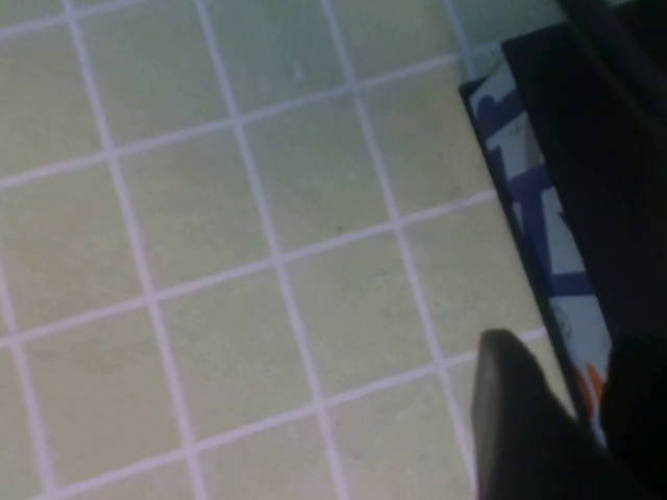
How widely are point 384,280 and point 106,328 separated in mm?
88

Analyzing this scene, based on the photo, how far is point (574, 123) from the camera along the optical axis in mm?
178

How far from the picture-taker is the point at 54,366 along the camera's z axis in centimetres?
19.7

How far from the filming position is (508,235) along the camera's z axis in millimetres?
210

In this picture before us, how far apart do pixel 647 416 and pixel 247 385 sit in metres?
0.118

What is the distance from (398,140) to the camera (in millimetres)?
210

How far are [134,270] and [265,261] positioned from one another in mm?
41

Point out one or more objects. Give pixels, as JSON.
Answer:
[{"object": "glasses case", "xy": [542, 224]}]

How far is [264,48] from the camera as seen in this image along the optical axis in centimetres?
21.1

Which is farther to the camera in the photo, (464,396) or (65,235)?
(65,235)

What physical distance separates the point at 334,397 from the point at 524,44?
119mm

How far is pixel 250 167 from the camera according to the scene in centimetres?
20.6

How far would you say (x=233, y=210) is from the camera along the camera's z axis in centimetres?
20.4

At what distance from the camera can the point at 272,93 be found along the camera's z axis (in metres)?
0.209

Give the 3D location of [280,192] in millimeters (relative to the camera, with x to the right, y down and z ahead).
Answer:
(-16, -23, 205)

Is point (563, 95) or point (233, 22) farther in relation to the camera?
point (233, 22)

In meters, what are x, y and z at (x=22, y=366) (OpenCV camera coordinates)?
(-0.095, 0.031, 0.195)

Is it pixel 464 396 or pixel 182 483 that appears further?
pixel 182 483
